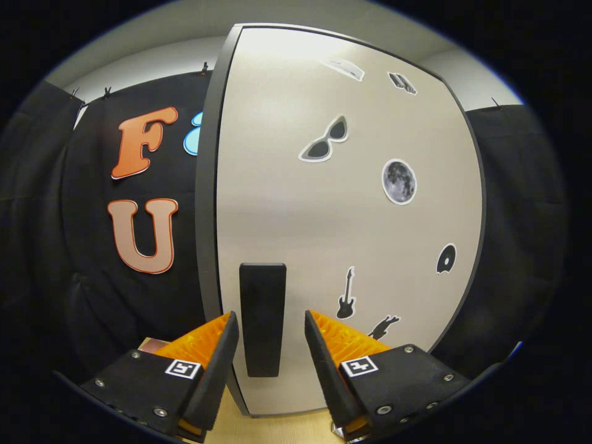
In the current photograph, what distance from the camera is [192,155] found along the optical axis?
558mm

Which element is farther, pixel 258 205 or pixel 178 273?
pixel 178 273

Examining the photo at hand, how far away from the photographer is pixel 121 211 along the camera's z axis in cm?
50.7

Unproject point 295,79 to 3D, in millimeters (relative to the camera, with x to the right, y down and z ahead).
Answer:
(5, -151, 141)

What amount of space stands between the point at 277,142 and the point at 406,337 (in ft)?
0.992

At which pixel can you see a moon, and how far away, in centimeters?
(399, 181), 17.0 centimeters

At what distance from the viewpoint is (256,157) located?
0.144 meters

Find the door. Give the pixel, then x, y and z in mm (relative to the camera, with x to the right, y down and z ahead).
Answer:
(341, 222), at (37, 0, 162)

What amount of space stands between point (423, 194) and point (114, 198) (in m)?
0.833

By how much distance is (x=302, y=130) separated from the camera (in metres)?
0.148

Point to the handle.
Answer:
(262,319)

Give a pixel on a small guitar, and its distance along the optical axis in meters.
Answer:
(346, 295), 0.170 meters

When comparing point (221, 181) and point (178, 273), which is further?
point (178, 273)

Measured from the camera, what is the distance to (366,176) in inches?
6.40

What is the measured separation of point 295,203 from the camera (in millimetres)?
153

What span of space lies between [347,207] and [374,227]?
3.3 centimetres

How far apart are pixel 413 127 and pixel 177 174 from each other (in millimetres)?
635

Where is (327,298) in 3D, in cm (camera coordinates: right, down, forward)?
(2.9, 7.7, 16.6)

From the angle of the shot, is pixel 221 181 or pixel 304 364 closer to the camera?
pixel 221 181

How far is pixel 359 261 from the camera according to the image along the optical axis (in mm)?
169

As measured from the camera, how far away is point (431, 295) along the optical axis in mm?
197
